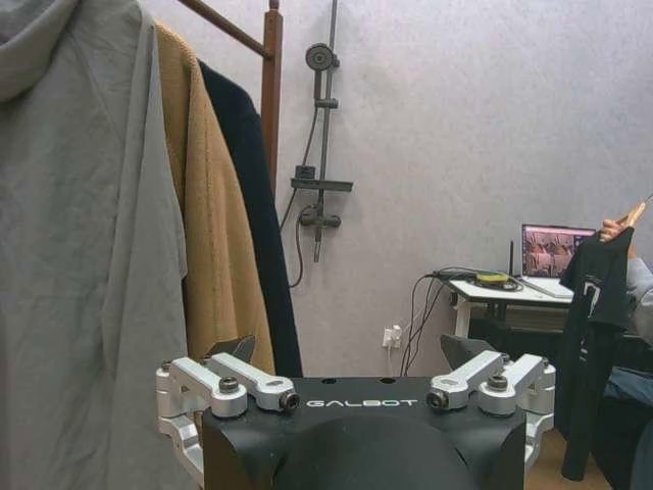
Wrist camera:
Find the grey sweatshirt and give the pixel. If something is missing from the image, reply "can't see it".
=> (82, 255)
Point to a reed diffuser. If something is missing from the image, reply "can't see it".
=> can't see it
Give a pixel on a tan coat, and its distance along the optical axis in meters. If something is missing from the image, reply "can't see it".
=> (209, 245), 0.46 metres
